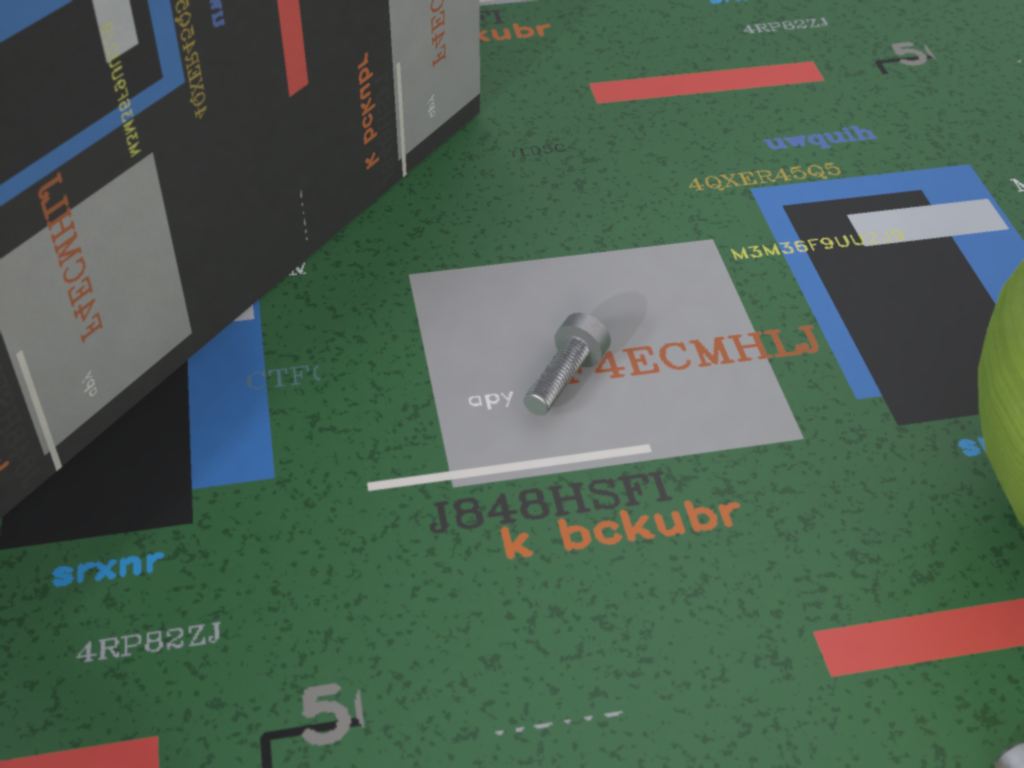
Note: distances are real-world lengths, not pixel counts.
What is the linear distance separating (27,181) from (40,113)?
0.01 meters

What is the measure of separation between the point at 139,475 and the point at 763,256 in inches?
5.02

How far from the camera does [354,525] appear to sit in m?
0.22

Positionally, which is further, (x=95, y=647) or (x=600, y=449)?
(x=600, y=449)

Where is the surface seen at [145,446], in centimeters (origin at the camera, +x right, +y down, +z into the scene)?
(-6.3, 1.1, 23.6)

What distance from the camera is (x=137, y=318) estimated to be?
0.764 feet

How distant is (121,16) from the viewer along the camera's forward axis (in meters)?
0.20

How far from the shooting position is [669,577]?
218 mm

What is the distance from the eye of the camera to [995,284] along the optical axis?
26.8 centimetres

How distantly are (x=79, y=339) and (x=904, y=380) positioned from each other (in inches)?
5.69

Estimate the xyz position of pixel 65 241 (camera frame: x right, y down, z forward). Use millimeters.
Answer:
(-69, -22, 211)

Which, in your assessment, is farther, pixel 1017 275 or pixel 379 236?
pixel 379 236

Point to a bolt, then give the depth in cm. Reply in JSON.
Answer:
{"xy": [571, 355], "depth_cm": 24.3}

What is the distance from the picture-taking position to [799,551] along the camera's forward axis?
0.22 meters

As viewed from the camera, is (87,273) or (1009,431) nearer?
(1009,431)

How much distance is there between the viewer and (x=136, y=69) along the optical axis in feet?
0.69

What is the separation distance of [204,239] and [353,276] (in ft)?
0.12

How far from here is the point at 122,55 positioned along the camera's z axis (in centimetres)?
20.5
